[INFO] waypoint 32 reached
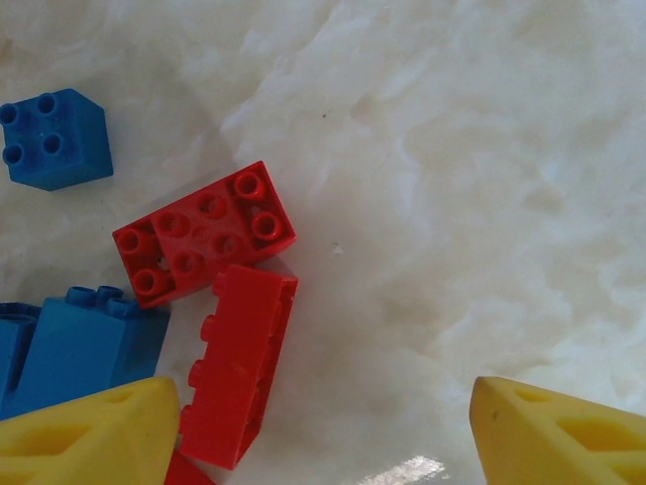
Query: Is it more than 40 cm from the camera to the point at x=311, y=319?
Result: No.
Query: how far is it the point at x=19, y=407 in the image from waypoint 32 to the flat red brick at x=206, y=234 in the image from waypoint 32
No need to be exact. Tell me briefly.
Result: My estimate is 9 cm.
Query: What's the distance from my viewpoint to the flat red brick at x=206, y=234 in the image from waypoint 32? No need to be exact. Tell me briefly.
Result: Its depth is about 14 cm.
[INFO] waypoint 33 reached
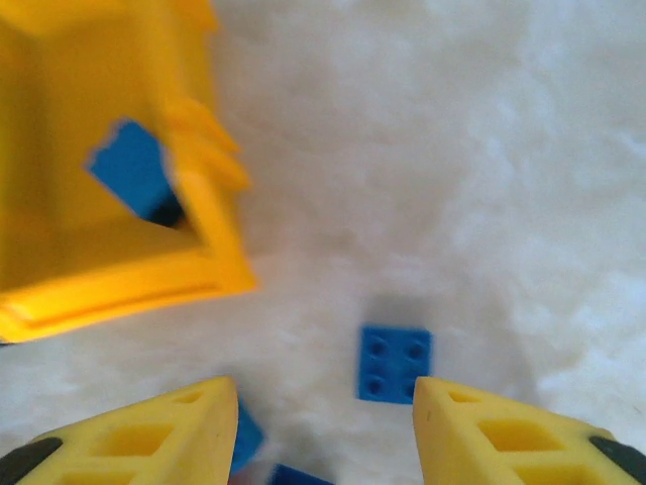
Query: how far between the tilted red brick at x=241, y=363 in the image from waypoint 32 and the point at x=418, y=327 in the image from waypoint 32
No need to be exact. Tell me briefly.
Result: Around 7 cm, point to point.
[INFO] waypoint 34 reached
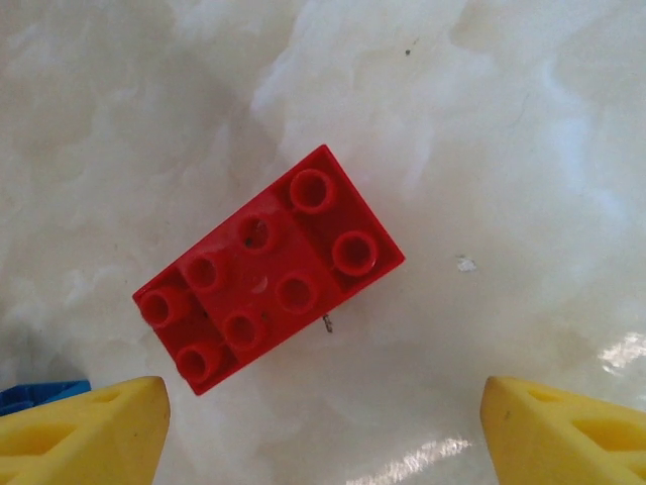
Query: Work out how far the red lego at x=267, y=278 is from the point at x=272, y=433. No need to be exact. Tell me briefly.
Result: approx 6 cm
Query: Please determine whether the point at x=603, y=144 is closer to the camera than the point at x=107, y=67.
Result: Yes.
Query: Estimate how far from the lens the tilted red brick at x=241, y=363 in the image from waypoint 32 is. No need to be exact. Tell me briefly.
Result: Depth: 13 cm.
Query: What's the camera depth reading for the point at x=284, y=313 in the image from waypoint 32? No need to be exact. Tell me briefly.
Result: Somewhere near 15 cm.
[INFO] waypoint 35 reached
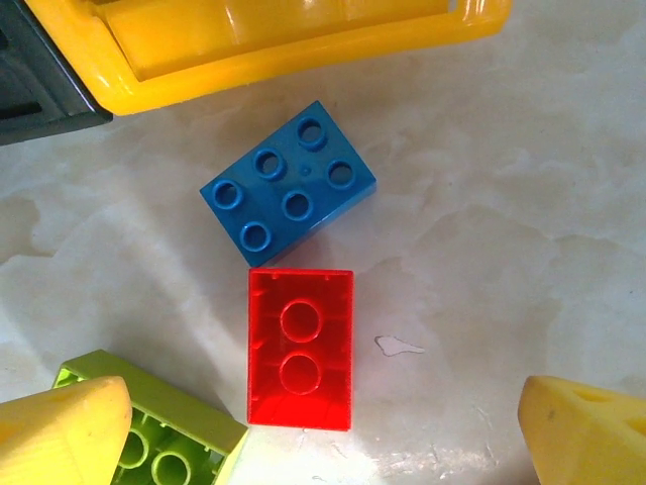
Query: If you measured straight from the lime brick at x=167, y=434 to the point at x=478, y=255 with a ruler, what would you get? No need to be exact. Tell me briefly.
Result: Just about 12 cm.
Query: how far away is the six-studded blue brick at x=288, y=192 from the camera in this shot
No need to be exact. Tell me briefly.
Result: It's 12 cm away.
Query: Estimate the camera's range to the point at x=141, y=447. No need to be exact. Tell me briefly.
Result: Estimated at 13 cm.
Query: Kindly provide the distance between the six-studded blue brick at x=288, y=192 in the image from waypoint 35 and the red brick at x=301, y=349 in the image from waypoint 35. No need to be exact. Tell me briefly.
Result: Best guess: 5 cm.
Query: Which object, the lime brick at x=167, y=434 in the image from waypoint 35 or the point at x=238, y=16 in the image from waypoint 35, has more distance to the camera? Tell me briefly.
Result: the lime brick at x=167, y=434 in the image from waypoint 35
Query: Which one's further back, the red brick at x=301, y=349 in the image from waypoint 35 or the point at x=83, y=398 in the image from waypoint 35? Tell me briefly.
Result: The red brick at x=301, y=349 in the image from waypoint 35 is further.
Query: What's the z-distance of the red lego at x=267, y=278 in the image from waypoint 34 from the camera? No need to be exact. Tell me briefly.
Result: 9 cm or so.
